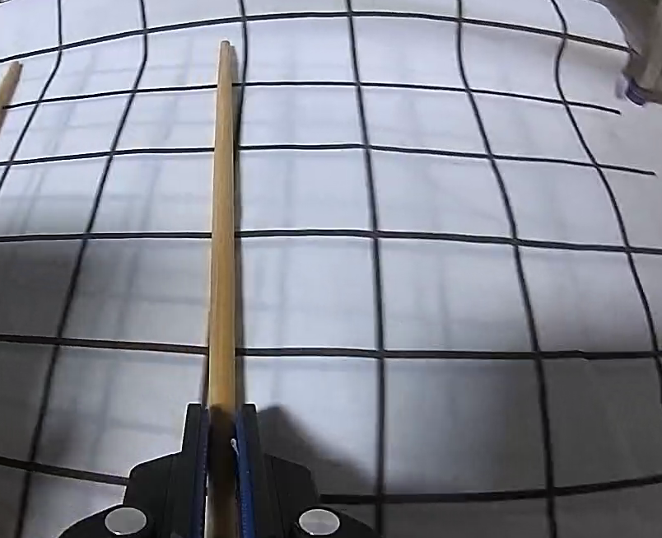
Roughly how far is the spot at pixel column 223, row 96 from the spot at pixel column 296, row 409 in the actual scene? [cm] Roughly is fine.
12
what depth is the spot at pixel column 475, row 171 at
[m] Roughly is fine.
0.17
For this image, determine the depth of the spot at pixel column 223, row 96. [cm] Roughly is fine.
19
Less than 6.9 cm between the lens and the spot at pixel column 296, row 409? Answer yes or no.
No
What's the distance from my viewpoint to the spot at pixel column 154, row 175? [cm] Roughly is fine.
17
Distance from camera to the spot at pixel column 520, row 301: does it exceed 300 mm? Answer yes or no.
No
